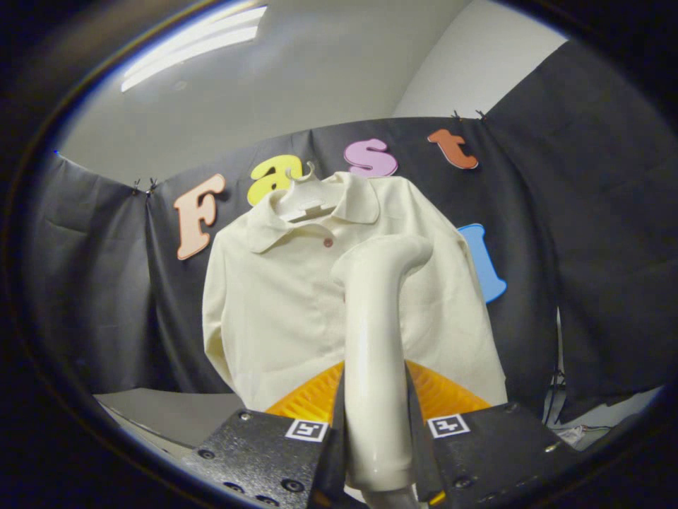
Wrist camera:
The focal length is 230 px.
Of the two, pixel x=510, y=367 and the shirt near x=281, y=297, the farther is pixel x=510, y=367.
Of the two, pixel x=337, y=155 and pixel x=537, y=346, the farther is pixel x=337, y=155.
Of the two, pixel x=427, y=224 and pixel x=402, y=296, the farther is pixel x=427, y=224.
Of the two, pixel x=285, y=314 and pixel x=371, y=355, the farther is pixel x=285, y=314.
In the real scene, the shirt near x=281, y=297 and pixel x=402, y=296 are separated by 17.3 centimetres, point to point.
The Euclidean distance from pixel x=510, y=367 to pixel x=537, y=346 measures 13.5 centimetres.
